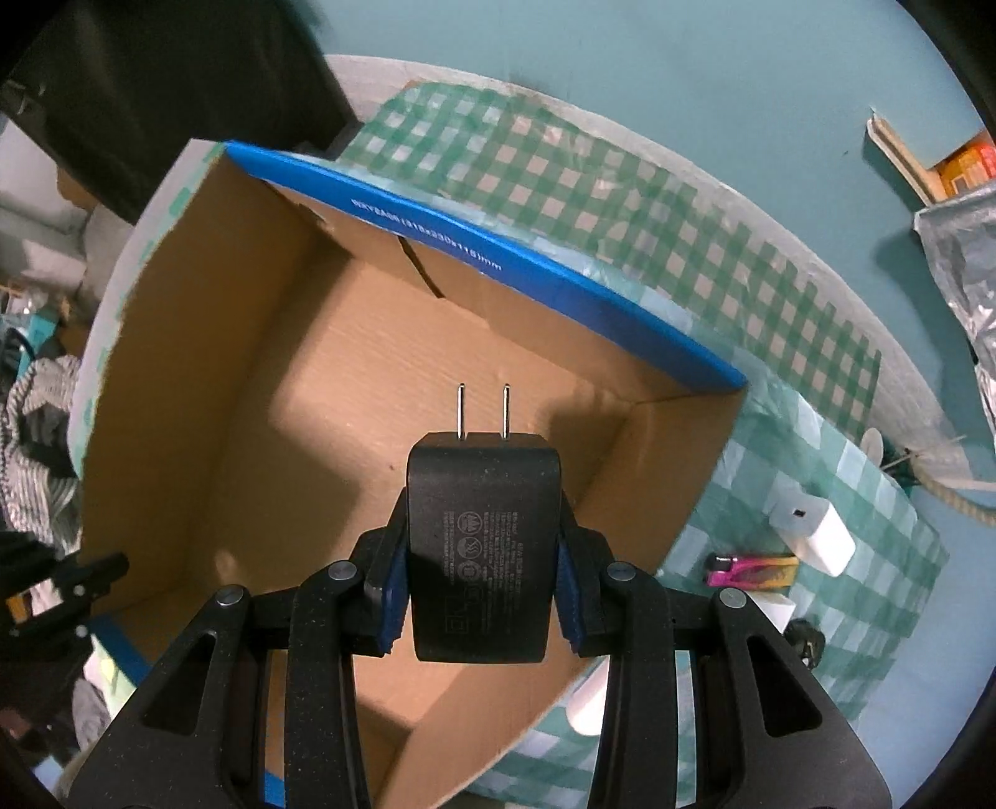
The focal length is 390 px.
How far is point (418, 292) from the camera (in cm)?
21.6
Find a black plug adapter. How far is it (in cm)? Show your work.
Pixel: (482, 493)
Endpoints: (408, 523), (558, 523)
Size in the image = 558 - 408 = 150 px
Actual size: about 3.7 cm
Distance = focal length * actual size / size in the image = 390 * 3.7 / 150 = 9.6 cm
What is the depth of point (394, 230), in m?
0.123
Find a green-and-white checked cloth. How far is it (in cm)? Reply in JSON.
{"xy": [485, 150], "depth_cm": 58.0}
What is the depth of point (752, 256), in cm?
51.1
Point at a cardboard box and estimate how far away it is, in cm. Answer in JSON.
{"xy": [288, 343], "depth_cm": 22.1}
